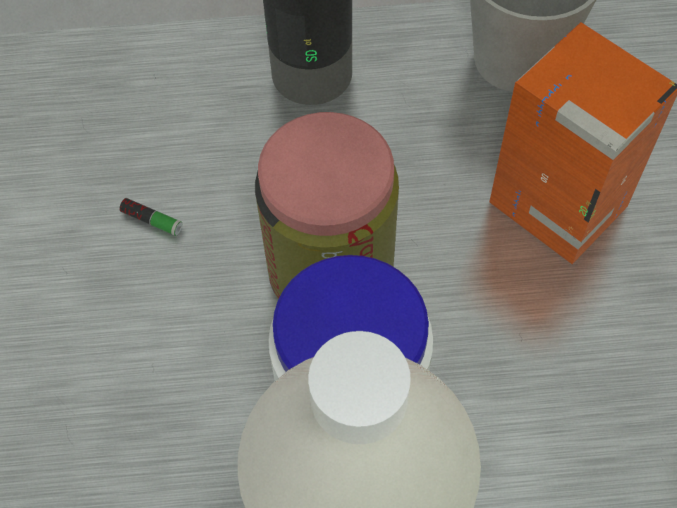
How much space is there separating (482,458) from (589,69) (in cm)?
23.7

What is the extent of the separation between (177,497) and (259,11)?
4.330 ft

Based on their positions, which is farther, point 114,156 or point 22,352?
point 114,156

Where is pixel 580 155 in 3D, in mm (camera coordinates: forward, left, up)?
(579, -139, 57)

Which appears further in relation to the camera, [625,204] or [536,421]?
[625,204]

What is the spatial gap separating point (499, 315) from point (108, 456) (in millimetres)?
260

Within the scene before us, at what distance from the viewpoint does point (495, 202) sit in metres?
0.68

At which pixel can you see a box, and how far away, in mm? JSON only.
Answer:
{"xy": [579, 140], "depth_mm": 569}

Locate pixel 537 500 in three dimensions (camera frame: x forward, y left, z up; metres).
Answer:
(0.590, -0.117, -0.144)

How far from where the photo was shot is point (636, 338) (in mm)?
639

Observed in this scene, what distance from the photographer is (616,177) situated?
0.60 m

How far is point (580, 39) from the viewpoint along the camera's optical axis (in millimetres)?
590

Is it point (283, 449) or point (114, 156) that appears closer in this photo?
point (283, 449)

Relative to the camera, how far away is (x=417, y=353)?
470 mm

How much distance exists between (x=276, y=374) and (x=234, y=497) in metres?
0.14

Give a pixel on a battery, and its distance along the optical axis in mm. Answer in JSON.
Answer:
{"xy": [151, 216], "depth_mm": 677}

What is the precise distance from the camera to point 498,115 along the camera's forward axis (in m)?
0.73

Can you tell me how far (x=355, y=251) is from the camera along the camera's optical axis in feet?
1.86

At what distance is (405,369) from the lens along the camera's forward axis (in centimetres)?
29.7
